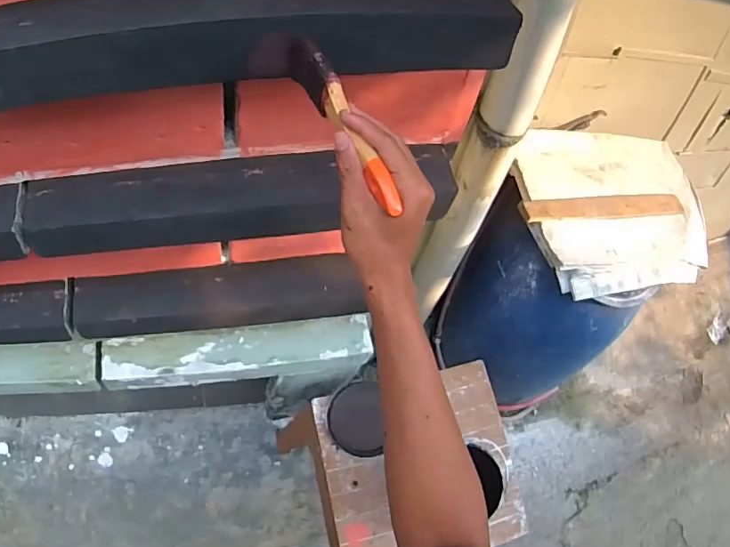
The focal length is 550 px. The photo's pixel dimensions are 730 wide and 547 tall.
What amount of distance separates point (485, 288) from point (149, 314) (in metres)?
0.816

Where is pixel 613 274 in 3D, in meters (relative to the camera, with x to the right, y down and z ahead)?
(0.542, 0.011, 1.088)

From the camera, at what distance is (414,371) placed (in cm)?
45.6

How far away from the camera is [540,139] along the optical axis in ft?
4.067

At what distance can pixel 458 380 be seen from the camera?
1.311 m

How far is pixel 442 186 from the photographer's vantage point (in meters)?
0.786

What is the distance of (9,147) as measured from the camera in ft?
1.876

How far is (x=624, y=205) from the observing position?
117.2 centimetres

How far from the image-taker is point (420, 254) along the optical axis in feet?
3.953

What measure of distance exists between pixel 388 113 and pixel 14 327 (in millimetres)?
691

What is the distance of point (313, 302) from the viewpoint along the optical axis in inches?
39.41

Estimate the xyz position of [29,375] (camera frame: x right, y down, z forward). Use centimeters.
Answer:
(-70.4, 23.7, 100.4)

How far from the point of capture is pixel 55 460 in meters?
1.340

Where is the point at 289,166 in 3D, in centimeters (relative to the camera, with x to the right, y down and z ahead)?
(-10.0, -14.4, 72.8)

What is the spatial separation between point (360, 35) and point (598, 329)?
0.987 meters

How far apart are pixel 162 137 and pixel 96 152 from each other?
90mm

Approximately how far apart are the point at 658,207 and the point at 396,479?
1.062 m
